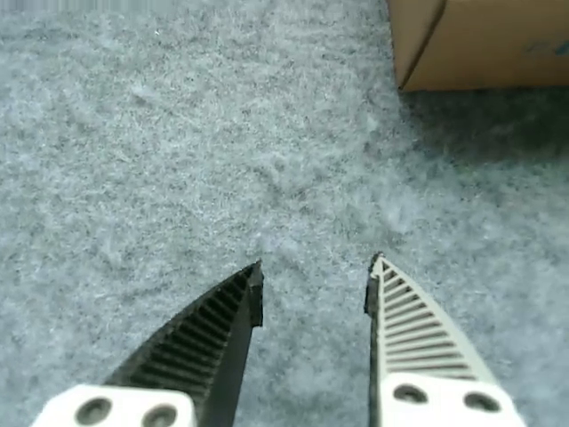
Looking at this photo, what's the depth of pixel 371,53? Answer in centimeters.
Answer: 15.9cm
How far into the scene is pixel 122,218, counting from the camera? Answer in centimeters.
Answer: 15.0cm
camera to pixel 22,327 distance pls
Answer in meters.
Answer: 0.144m
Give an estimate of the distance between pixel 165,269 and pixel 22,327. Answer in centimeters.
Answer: 5.5cm
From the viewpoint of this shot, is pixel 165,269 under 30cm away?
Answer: Yes
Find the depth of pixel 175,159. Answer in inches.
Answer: 6.0in
